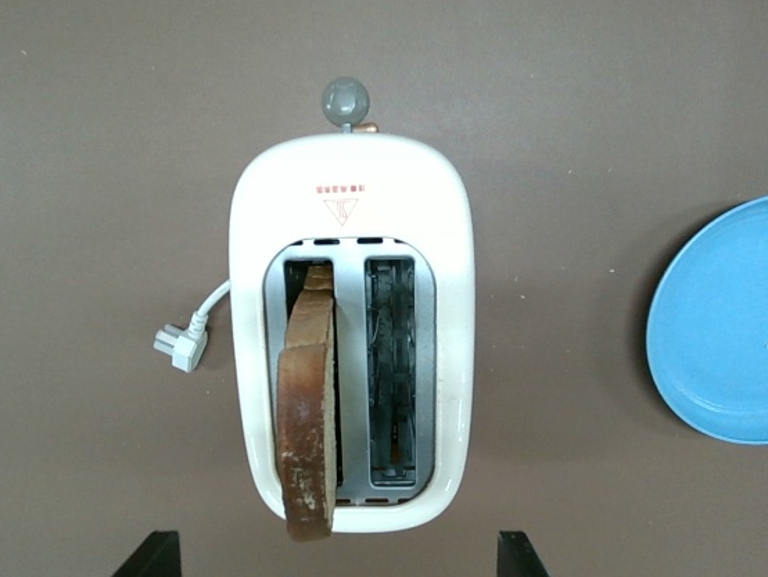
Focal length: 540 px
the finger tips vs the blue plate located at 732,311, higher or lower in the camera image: Lower
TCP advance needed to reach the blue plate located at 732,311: 26.8cm
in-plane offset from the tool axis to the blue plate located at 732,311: Right: 29.6cm and up: 6.1cm
